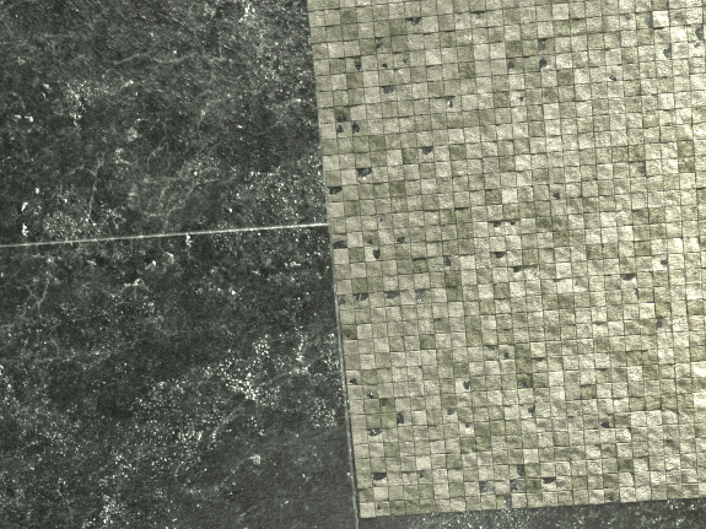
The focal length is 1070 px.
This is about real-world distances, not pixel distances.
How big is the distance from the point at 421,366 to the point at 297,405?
18cm

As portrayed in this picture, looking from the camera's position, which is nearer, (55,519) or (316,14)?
(316,14)

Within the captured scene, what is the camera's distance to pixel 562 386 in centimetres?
140

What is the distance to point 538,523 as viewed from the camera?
1435 mm

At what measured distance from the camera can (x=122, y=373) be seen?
4.85 ft

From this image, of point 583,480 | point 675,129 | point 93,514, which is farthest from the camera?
point 93,514

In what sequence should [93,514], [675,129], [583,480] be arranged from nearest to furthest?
[675,129], [583,480], [93,514]

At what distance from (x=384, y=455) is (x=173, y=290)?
0.36m

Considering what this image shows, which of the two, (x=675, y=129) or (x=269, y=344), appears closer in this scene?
(x=675, y=129)

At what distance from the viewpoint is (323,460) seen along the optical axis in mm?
1461

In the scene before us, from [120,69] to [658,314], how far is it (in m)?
0.76

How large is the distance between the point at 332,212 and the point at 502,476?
1.37ft

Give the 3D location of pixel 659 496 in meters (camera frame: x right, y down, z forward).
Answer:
(0.40, 0.31, 1.40)

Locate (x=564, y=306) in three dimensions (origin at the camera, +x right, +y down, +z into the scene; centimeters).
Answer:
(27, 5, 138)

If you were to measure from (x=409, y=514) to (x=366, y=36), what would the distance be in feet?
2.09

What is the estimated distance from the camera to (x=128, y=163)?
143cm

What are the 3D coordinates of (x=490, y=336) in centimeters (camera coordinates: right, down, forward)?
(18, 9, 140)

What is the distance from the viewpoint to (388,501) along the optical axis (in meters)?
1.46

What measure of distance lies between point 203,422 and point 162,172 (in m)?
0.34

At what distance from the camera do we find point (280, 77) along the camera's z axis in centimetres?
138

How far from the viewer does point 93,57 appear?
141 centimetres

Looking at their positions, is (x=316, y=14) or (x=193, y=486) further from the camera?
(x=193, y=486)

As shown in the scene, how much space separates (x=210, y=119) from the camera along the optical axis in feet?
4.60
